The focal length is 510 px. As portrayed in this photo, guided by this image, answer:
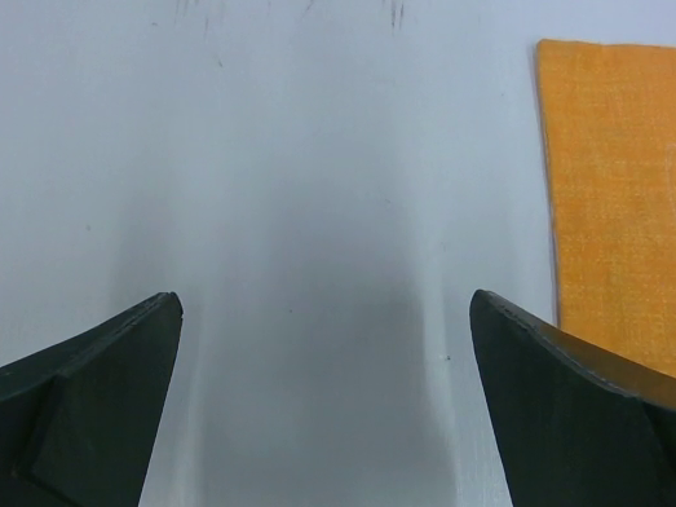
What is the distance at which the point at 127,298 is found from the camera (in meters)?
0.183

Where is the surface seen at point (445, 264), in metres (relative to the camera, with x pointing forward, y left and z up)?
(0.186, -0.039, -0.004)

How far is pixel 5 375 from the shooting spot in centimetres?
8.5

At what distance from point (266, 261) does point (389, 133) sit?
0.232 feet

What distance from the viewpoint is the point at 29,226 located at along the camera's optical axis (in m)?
0.191

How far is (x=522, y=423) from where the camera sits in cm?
11.2

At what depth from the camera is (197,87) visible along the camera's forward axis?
0.209 m

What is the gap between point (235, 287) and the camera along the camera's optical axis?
184 millimetres

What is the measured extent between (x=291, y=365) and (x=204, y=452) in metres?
0.040

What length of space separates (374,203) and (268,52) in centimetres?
8.3

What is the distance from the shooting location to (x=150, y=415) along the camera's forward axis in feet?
0.415

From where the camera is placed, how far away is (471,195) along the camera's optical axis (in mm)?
193

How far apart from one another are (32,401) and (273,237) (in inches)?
4.69

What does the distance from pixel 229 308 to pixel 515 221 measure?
110mm

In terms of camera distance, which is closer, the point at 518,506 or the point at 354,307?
the point at 518,506

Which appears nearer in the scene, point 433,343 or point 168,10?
point 433,343

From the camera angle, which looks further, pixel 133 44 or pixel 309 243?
pixel 133 44

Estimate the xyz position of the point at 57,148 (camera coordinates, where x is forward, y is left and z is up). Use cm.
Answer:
(20.1, 11.5, 4.3)

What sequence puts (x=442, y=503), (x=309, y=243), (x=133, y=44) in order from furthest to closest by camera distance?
(x=133, y=44), (x=309, y=243), (x=442, y=503)

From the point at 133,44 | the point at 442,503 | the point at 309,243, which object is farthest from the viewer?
the point at 133,44

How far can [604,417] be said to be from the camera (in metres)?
0.080

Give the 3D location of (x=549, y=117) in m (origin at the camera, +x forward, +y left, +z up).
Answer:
(0.202, -0.084, 0.054)
